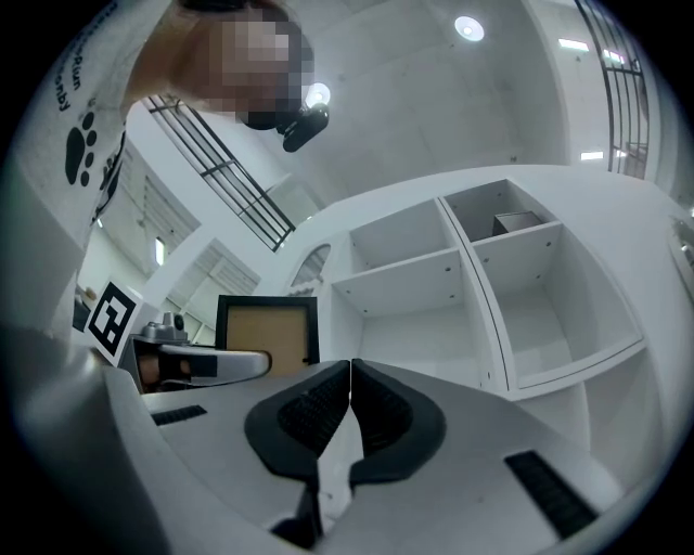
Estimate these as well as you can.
- Say the depth of the point at (283, 244). Use a full sentence.
- The point at (283, 244) is at a depth of 268 cm.
- From where this photo was taken, how far away is the point at (197, 241)? Use a full sentence.
- The distance from the camera to the point at (197, 241) comes out to 144 cm.
- Tell me whether the point at (370, 181) is closer to the camera than the point at (412, 137).
- No.
- Please tell me the depth of the point at (226, 147) as seen from the camera. Use a full sentence.
- The camera depth at the point at (226, 147) is 190 cm.
- Estimate the true distance between the point at (283, 244) and the point at (370, 181). Use a full sentence.
- The vector from the point at (283, 244) to the point at (370, 181) has a length of 245 cm.
- I want to know how far the point at (343, 332) is from the camera. Use a full sentence.
- The estimated depth of the point at (343, 332) from the camera is 54 cm.
